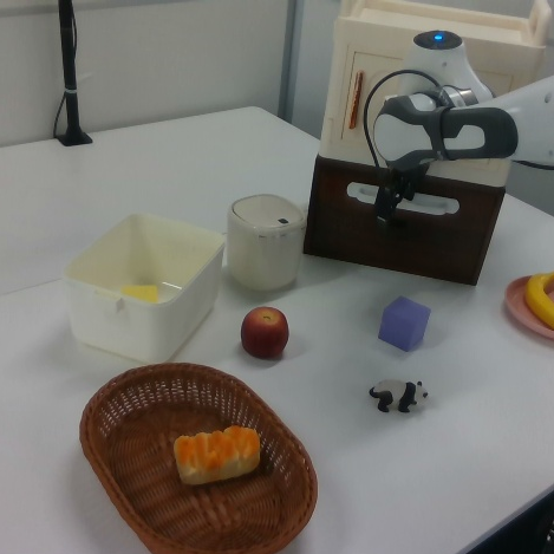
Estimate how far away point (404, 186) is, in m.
1.21
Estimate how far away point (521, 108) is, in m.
0.82
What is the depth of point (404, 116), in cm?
95.9
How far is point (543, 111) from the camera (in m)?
0.80
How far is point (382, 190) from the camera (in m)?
1.19
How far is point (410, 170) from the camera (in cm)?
117.1
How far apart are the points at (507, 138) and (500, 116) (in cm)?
2.7
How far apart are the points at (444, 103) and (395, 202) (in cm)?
26.5
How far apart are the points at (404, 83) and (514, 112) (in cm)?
27.4
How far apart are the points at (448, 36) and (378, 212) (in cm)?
30.7
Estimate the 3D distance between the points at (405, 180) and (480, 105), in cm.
34.6
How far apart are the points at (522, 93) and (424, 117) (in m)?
0.14
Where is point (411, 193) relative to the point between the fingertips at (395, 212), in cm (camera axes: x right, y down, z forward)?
3.1, -3.5, 0.8
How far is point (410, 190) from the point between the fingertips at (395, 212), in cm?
4.9
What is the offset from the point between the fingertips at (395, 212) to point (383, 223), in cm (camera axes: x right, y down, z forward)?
-2.8, 2.5, -4.4
